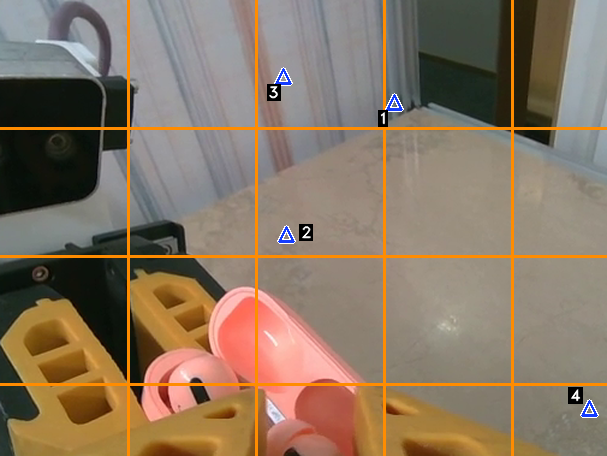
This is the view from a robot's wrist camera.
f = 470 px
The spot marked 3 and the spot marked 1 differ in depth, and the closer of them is the spot marked 3.
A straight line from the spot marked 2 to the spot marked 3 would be 274 mm long.
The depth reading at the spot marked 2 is 588 mm.
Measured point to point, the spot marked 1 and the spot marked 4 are 613 mm apart.
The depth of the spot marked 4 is 342 mm.
